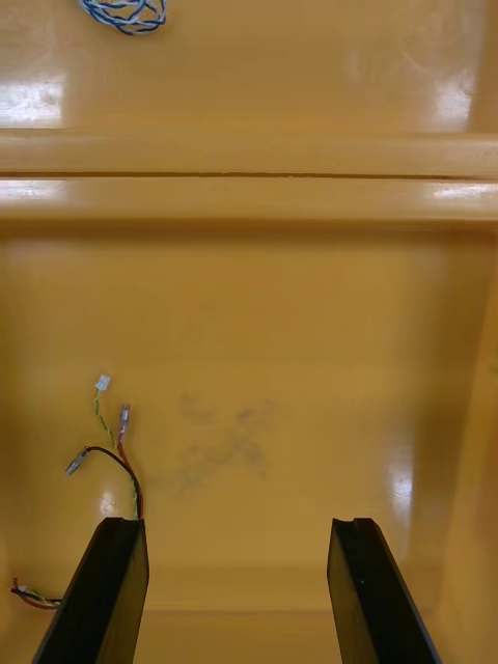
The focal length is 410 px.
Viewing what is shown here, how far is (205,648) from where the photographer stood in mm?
271

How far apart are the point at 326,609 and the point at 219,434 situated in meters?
0.160

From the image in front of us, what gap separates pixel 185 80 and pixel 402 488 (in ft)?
0.887

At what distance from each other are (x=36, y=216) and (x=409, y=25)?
0.640ft

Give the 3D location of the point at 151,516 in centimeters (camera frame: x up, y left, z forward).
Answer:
(-12.1, 5.8, 26.8)

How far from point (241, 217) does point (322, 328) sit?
100mm

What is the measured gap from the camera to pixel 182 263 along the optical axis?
22.4 centimetres

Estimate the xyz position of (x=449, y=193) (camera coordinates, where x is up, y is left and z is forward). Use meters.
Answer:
(0.053, -0.080, 0.156)

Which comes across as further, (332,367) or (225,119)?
(332,367)

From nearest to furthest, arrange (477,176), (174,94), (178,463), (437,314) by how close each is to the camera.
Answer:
(477,176)
(174,94)
(437,314)
(178,463)

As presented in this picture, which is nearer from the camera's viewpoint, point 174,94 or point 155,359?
point 174,94

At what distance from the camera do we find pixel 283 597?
0.945 feet

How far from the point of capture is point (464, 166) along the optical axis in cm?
15.3

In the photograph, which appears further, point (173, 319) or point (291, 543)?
point (291, 543)

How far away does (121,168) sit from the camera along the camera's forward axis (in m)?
0.153

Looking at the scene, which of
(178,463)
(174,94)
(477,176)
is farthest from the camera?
(178,463)

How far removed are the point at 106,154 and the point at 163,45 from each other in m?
0.087

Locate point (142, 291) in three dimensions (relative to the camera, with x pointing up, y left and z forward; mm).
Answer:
(23, 54, 228)

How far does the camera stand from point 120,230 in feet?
0.719

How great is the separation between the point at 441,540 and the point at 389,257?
7.81 inches

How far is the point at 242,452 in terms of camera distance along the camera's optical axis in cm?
25.6

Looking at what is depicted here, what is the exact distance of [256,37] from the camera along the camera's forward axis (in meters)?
0.196

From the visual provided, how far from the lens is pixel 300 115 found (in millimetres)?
206
